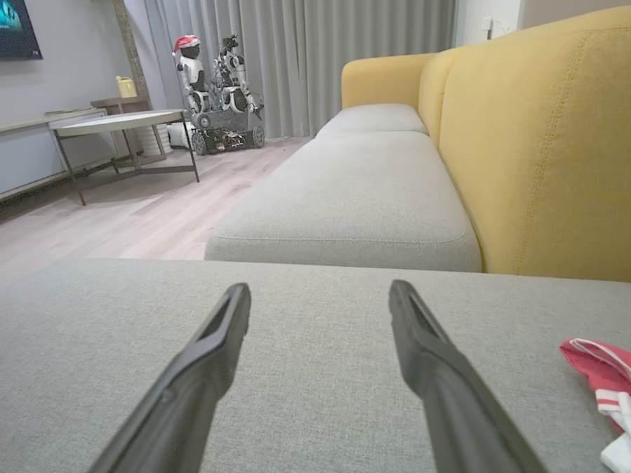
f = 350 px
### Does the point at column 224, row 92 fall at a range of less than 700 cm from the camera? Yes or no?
Yes

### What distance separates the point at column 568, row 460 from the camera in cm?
21.2 cm

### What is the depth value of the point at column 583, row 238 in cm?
51.2 cm

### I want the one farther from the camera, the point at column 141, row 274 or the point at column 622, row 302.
The point at column 141, row 274

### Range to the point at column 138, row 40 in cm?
350.7 cm

